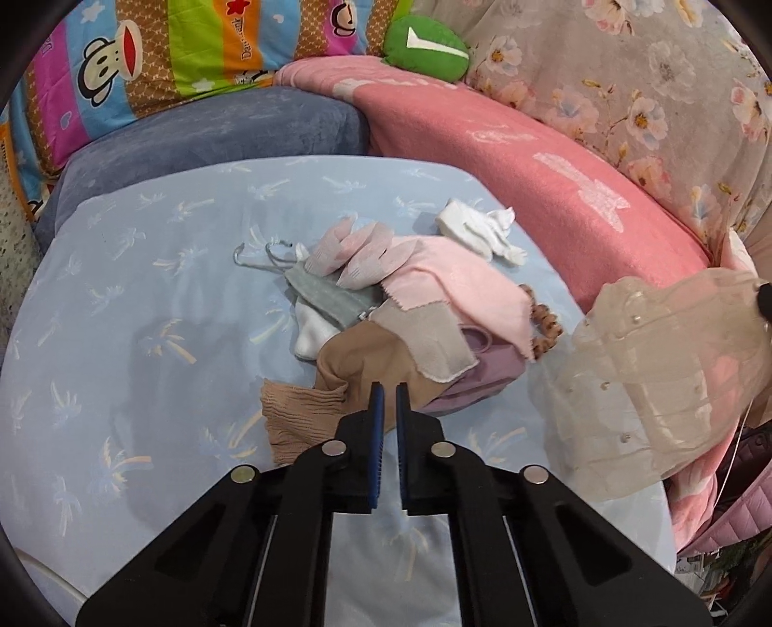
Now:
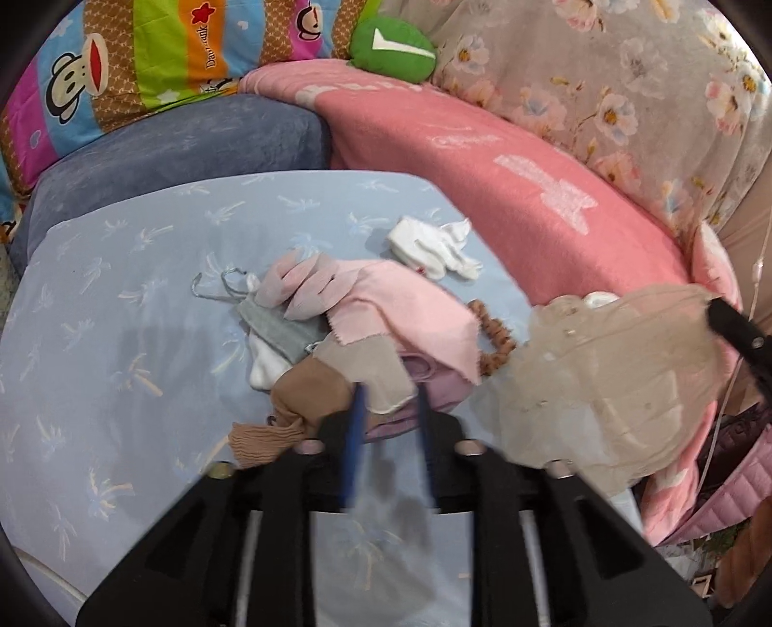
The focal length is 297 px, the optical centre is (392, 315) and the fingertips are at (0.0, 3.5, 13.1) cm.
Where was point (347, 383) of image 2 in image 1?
[406, 348]
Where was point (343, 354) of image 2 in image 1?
[403, 319]
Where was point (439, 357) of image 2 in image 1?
[497, 330]
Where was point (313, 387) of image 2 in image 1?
[366, 351]
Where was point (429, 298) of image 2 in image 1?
[485, 275]
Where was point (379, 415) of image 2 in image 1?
[439, 384]
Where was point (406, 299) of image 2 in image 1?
[464, 273]
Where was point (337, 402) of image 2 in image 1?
[392, 366]
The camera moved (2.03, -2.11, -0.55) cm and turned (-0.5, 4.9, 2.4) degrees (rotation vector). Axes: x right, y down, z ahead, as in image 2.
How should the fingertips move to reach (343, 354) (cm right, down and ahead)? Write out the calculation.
In image 1: (403, 319)
Lens distortion: small
Without the rotation = (403, 319) rotated by (0.5, -4.9, -2.4) degrees = (378, 316)
Shift in y = 316 - 354 = -38 px
Pixels from centre = 316 - 315 = 1 px
Depth = (focal length · move down - pixels from centre · move ahead) / shift = (297 · (-2.11) - 1 · (-0.55)) / (-38) = (-626.67 - (-0.55)) / (-38) = -626.12 / (-38) = 16.5 cm
Right of the camera = (x - centre x) · depth / focal length = (343 - 392) · 16.5 / 297 = -2.7 cm
Down from the camera = (y - centre y) · depth / focal length = (354 - 315) · 16.5 / 297 = 2.2 cm
From the fingertips = (right, down, depth) - fingertips = (-2.7, 2.2, 16.5) - (0.0, 3.5, 13.1) = (-2.7, -1.3, 3.4) cm
Between the fingers? no
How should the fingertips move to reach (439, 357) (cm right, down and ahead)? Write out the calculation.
In image 1: (497, 330)
Lens distortion: small
Without the rotation = (497, 330) rotated by (0.5, -4.9, -2.4) degrees = (470, 323)
Shift in y = 323 - 357 = -34 px
Pixels from centre = 323 - 315 = 8 px
Depth = (focal length · move down - pixels from centre · move ahead) / shift = (297 · (-2.11) - 8 · (-0.55)) / (-34) = (-626.67 - (-4.4)) / (-34) = -622.27 / (-34) = 18.3 cm
Right of the camera = (x - centre x) · depth / focal length = (439 - 392) · 18.3 / 297 = 2.9 cm
Down from the camera = (y - centre y) · depth / focal length = (357 - 315) · 18.3 / 297 = 2.6 cm
From the fingertips = (right, down, depth) - fingertips = (2.9, 2.6, 18.3) - (0.0, 3.5, 13.1) = (2.9, -0.9, 5.2) cm
Between the fingers? no
